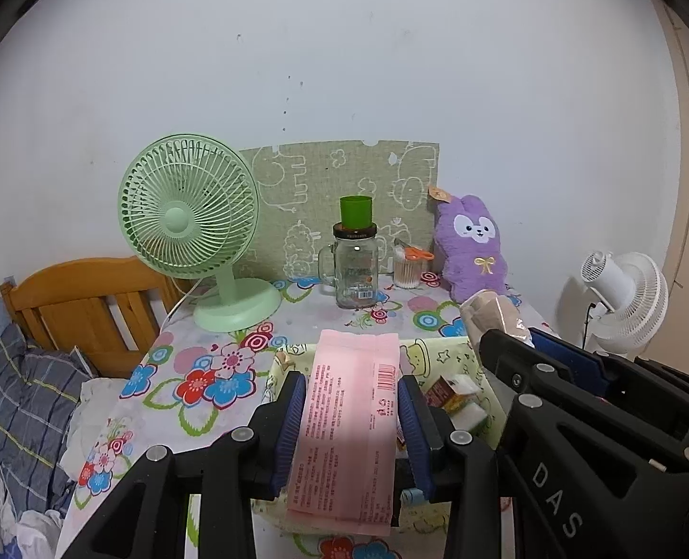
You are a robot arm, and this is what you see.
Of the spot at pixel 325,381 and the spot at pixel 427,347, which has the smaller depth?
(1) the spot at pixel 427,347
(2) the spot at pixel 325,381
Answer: 2
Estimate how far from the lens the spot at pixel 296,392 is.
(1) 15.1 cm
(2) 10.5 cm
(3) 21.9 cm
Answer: 2
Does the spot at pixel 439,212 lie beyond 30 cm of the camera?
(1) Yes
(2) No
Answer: 1
